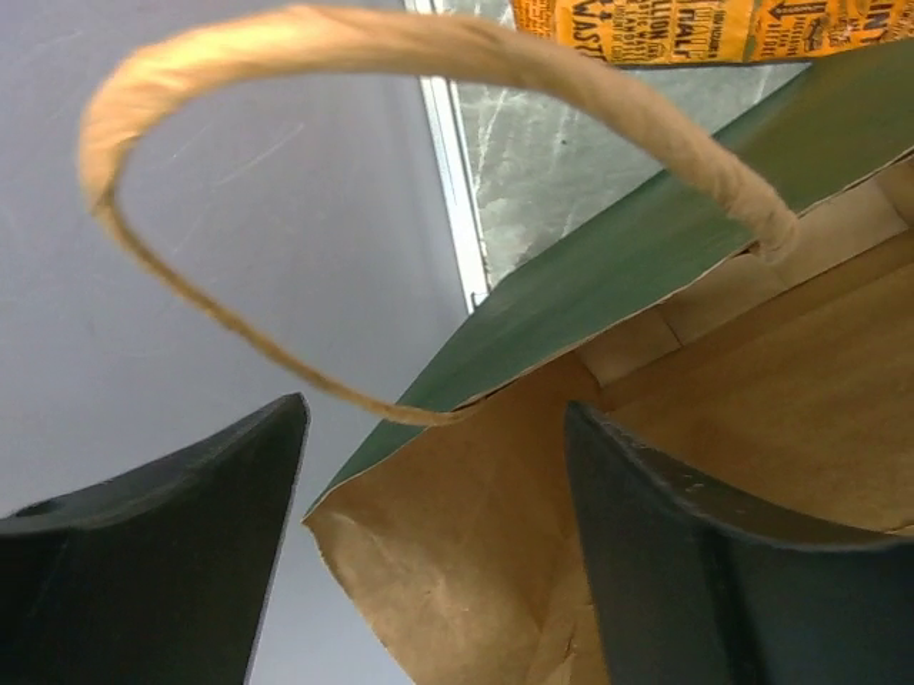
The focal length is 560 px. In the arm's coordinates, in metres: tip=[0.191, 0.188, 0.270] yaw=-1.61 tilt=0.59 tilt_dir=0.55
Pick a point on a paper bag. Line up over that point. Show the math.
Paper bag: at (711, 327)
Spot straight below the gripper: (576, 241)
Offset right in the picture: about 0.089 m
Offset up in the picture: about -0.059 m
Picture right, in the arm's axes = (cos(yaw), sin(yaw)) = (cos(-1.61), sin(-1.61)) = (-0.039, -0.999)
Picture up, in the arm's axes = (-sin(yaw), cos(yaw)) = (0.999, -0.039)
Move = offset right * picture right + offset up * picture up = 0.089 * (-0.039, -0.999) + (-0.059) * (0.999, -0.039) = (-0.062, -0.087) m
New position = tip + move = (0.191, 0.188) + (-0.062, -0.087) = (0.129, 0.101) m
Length of the move = sqrt((-0.062)^2 + (-0.087)^2) = 0.107 m
Already lined up (within 0.02 m)? 0.107 >= 0.02, so no
